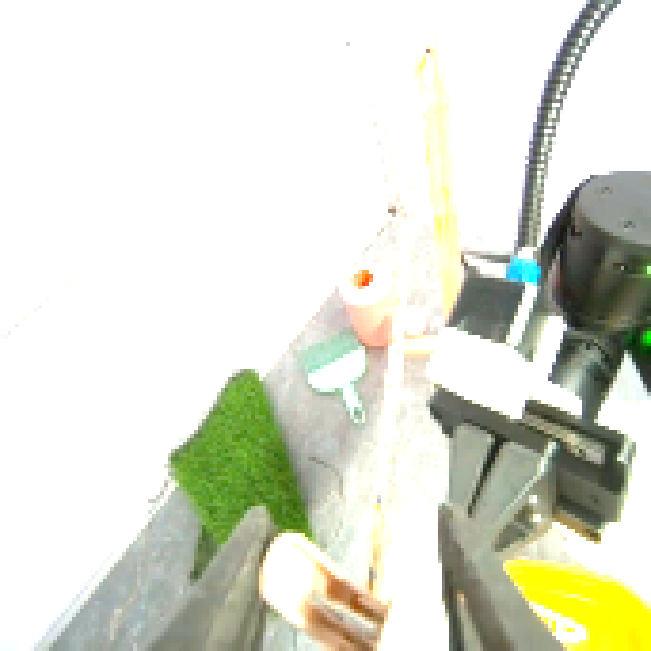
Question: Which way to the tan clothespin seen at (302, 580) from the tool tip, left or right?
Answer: left

